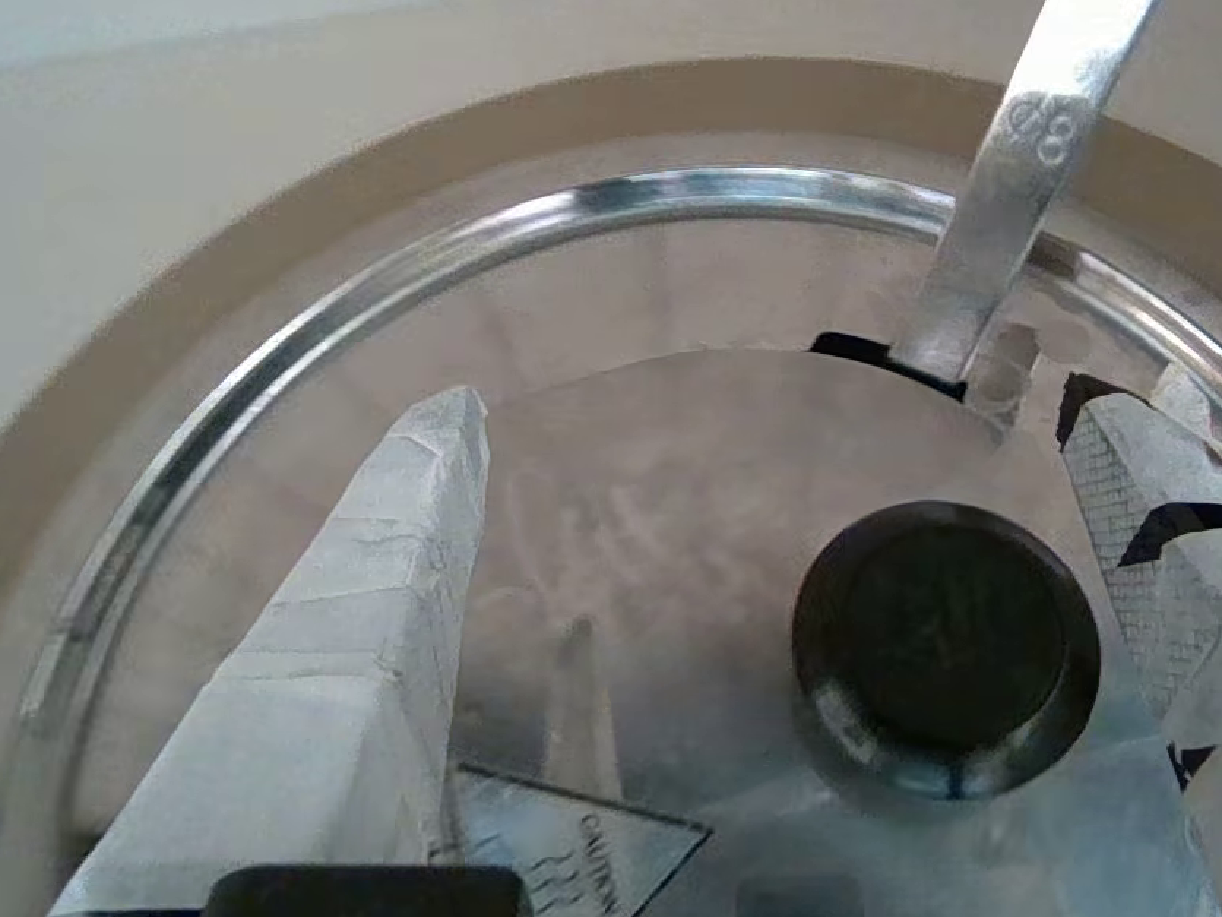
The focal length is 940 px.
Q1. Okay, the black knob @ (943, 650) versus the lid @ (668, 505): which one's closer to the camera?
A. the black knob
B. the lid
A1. A.

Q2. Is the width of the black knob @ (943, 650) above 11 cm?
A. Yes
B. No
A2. B.

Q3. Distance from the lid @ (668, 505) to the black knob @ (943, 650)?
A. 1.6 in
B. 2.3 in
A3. B.

